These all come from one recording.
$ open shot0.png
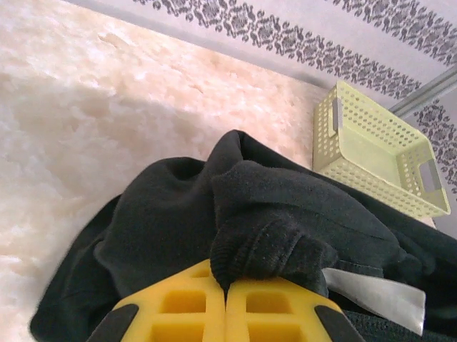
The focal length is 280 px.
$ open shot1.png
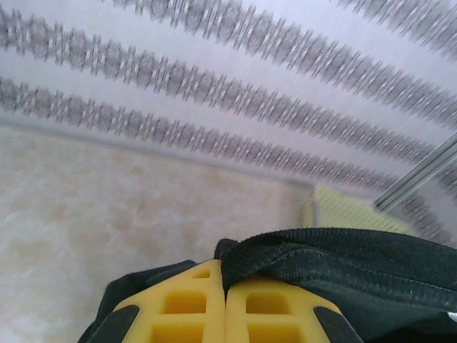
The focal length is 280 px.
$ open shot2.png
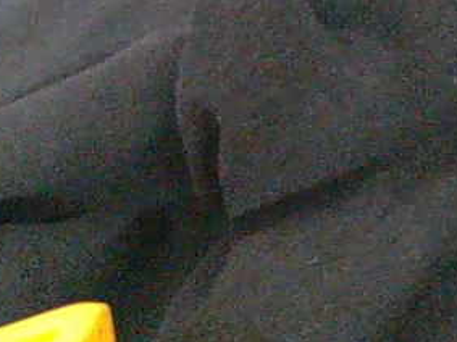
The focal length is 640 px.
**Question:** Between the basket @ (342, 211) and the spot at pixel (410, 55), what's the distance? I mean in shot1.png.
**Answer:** approx. 38.9 centimetres

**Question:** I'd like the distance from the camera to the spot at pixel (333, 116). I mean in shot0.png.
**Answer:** approx. 52.4 centimetres

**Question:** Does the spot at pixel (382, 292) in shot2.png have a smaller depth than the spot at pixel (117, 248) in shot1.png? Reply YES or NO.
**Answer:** YES

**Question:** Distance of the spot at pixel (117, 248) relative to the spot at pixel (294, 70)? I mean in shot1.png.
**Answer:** approx. 48.2 centimetres

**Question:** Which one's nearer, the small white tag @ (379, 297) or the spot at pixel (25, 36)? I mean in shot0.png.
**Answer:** the small white tag @ (379, 297)

